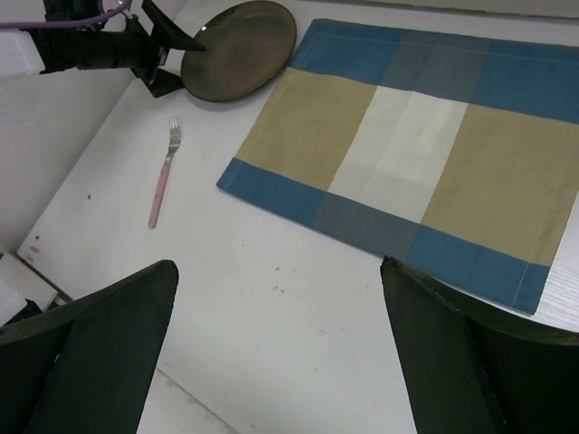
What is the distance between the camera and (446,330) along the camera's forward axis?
87mm

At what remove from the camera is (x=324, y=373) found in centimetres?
43.7

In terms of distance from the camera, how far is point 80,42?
0.505 m

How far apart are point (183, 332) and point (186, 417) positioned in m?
0.112

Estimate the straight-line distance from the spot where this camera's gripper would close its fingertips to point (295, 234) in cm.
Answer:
36.8

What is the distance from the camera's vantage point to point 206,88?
672 millimetres

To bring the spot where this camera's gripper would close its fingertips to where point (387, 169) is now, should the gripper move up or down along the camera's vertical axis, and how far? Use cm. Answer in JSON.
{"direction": "up", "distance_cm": 9.0}

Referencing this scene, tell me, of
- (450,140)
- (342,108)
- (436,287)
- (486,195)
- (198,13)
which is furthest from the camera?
(198,13)

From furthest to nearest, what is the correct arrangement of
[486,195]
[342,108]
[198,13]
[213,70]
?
[198,13], [213,70], [342,108], [486,195]

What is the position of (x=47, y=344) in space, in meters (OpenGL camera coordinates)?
(-0.049, -0.025, -0.071)

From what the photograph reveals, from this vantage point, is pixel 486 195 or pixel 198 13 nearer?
pixel 486 195

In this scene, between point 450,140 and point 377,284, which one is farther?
point 450,140

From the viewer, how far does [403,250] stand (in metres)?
0.454

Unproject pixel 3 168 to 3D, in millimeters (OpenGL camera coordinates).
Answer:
(-538, 95, -660)

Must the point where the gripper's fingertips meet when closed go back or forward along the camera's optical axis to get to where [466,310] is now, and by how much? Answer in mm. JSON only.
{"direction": "back", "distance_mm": 62}

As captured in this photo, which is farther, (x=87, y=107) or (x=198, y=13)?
(x=198, y=13)

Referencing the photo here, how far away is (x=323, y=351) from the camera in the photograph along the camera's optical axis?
447 millimetres

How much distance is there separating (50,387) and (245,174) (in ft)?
1.708

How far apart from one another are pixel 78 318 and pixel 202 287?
466 millimetres

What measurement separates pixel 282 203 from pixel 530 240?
12.65 inches

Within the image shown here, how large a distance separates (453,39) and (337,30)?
0.197m

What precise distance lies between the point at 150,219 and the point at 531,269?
0.562m

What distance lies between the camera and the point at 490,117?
1.581 feet

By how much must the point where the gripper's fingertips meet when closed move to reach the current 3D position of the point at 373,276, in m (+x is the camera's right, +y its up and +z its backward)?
(0.111, -0.054, -0.311)

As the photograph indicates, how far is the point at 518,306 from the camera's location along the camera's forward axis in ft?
1.284

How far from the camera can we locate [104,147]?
2.393 feet

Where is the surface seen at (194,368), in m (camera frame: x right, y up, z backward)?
(-0.134, -0.207, -0.495)
